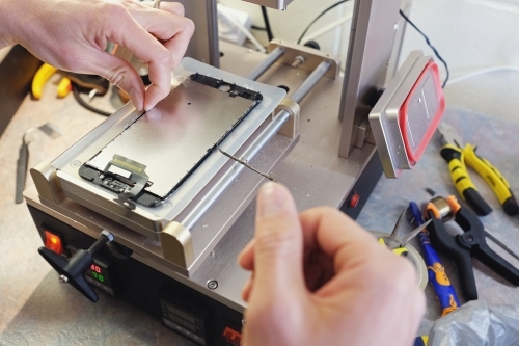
What distance is the metal clamp at pixel (305, 57) from the camera at? Round it. Its depth is about 110 cm.
The red and silver device at pixel (408, 114) to the yellow handled tool at pixel (45, 79), how far? Round it. Roughly 55 cm.
Give me the range from the camera to the blue handled tool at pixel (435, 267). Round it. I'd say 93 cm.
Camera distance of the yellow handled tool at pixel (45, 79)? Round it. Around 115 cm.
